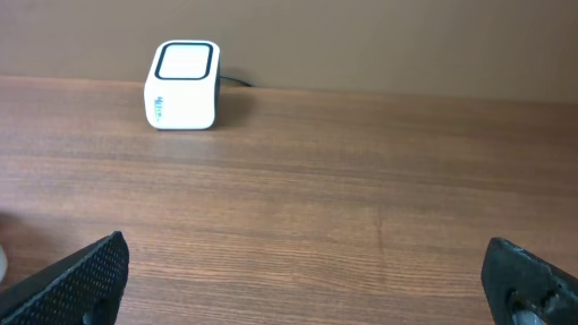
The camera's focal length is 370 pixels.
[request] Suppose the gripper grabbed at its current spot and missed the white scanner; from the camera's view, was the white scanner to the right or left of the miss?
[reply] left
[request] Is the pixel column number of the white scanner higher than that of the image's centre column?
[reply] no
